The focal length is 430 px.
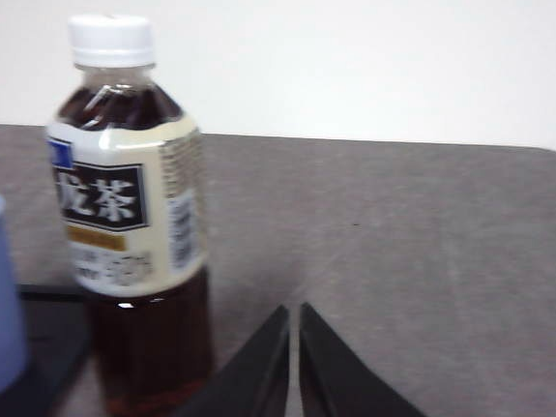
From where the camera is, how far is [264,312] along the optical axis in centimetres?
33.4

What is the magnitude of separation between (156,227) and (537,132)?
70.2cm

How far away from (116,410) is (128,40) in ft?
0.616

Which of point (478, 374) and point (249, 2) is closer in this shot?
point (478, 374)

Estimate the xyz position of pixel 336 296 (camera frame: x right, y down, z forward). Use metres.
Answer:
(0.047, 0.072, 0.353)

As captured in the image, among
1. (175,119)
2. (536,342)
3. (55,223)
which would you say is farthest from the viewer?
(55,223)

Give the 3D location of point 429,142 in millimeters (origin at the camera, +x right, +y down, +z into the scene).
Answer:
(250, -108, 711)

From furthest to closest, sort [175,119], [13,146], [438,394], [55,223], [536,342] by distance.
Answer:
[13,146]
[55,223]
[536,342]
[438,394]
[175,119]

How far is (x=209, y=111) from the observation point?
0.702 m

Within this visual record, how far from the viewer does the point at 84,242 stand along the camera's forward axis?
187 mm

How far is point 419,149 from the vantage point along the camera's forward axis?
0.684 m

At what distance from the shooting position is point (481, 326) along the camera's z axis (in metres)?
0.326

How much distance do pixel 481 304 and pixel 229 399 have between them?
328 mm

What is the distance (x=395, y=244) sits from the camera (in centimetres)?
42.9

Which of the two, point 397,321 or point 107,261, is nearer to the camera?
point 107,261

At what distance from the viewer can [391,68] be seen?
0.660 metres

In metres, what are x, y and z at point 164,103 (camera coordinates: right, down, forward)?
(-0.046, -0.043, 0.182)

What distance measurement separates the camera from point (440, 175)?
590 millimetres

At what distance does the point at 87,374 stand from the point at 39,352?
3.8 cm

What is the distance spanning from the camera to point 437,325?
1.070ft

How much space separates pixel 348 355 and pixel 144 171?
0.115 m

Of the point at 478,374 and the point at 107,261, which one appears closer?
the point at 107,261

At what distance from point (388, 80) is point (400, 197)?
0.235 m
